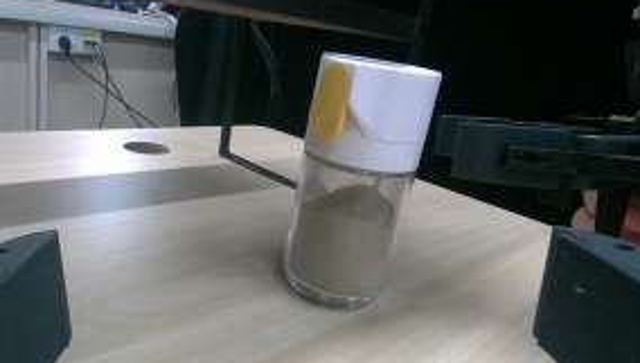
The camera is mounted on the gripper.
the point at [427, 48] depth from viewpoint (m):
1.25
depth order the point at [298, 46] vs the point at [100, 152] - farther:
point at [298, 46]
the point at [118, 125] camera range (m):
1.76
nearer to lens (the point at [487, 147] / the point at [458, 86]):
point at [487, 147]
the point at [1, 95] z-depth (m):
1.43
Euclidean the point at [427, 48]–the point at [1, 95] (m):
1.27
